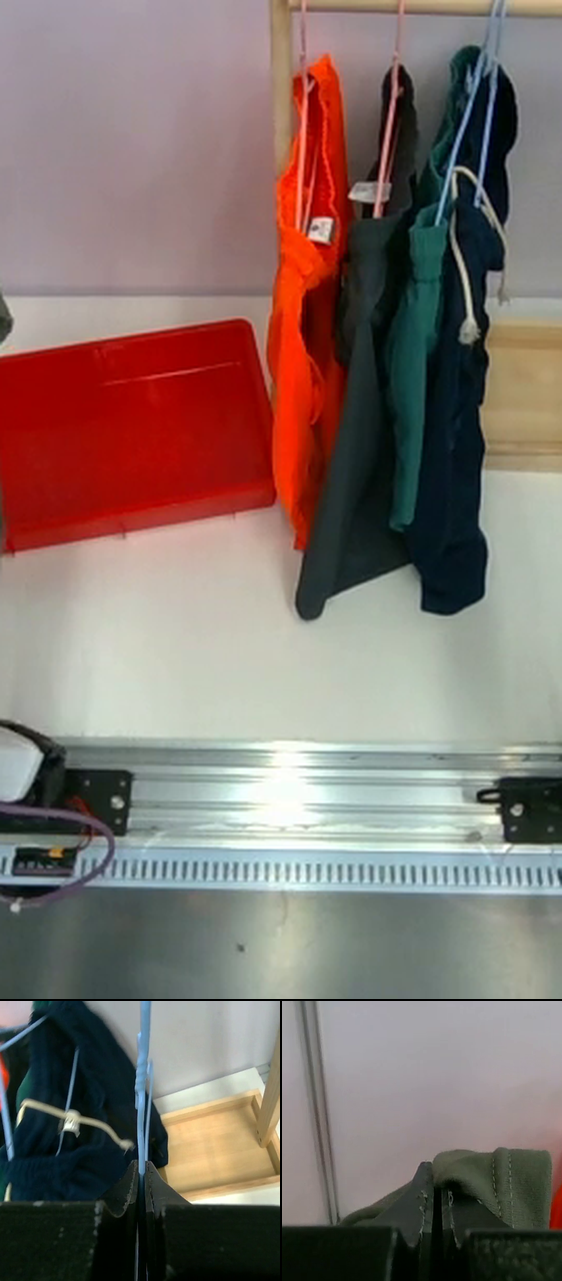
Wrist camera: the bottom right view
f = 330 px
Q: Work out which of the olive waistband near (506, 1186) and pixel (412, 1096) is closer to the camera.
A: The olive waistband near (506, 1186).
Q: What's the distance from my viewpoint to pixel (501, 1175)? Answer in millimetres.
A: 110 mm.
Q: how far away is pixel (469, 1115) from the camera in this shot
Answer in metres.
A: 0.696 m.
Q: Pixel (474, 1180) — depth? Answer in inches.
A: 4.2 in.
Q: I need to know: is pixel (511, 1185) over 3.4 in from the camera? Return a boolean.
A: True
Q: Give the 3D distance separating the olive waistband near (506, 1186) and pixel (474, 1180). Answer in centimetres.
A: 1.2 cm.
